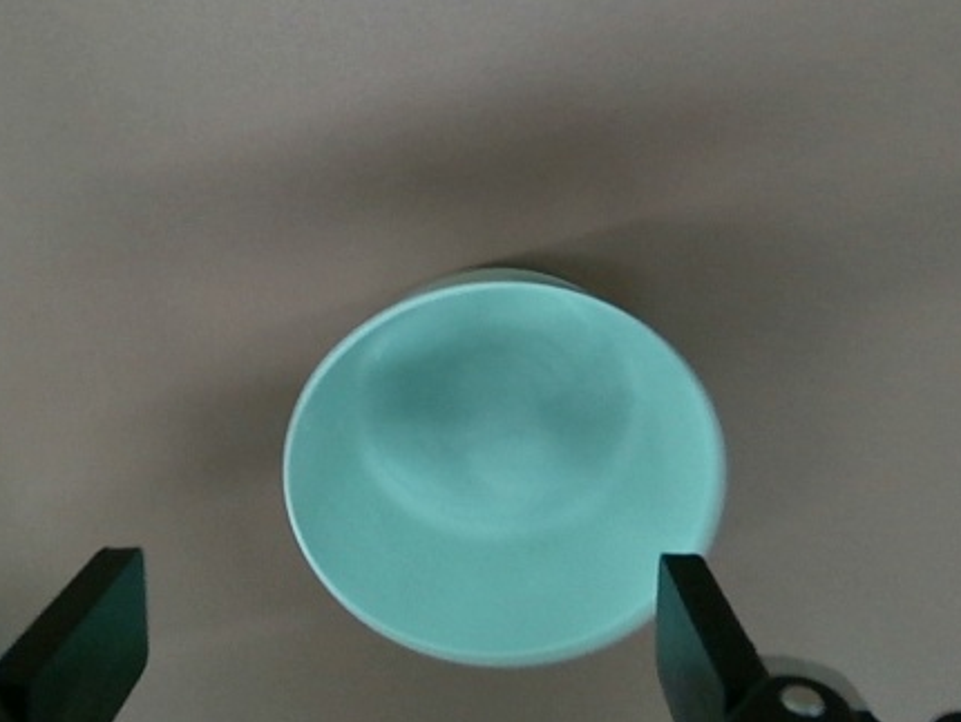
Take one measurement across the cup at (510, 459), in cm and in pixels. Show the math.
Actual span ~ 12.2 cm
Edge pixels: (369, 624), (632, 317)
Span in the image = sqrt((632 - 369)**2 + (624 - 317)**2) = 404 px
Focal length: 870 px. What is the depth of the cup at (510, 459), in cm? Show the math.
Distance = focal length * actual span / span in the image = 870 * 12.2 / 404 = 26.3 cm
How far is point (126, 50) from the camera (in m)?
0.247
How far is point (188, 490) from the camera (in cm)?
29.1
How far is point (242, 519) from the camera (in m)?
0.294
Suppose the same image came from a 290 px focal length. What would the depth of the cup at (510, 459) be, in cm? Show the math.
Distance = focal length * actual span / span in the image = 290 * 12.2 / 404 = 8.8 cm
